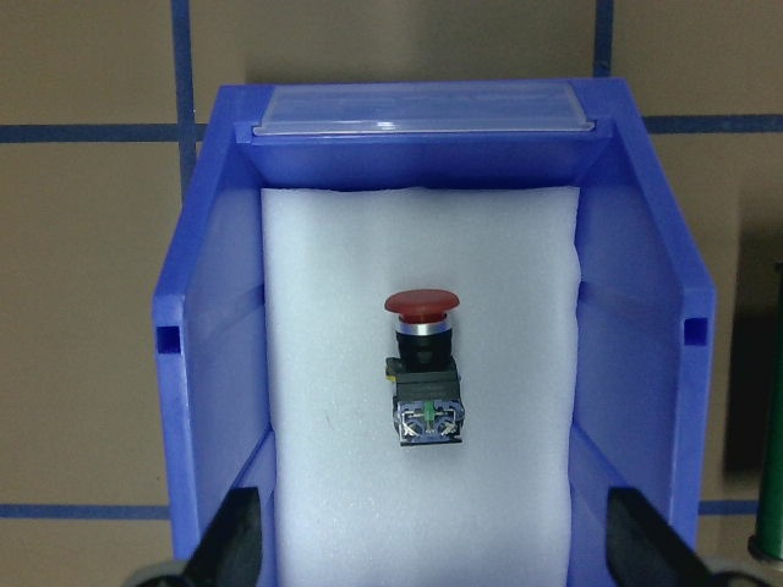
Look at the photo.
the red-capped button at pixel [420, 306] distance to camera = 10.9 in
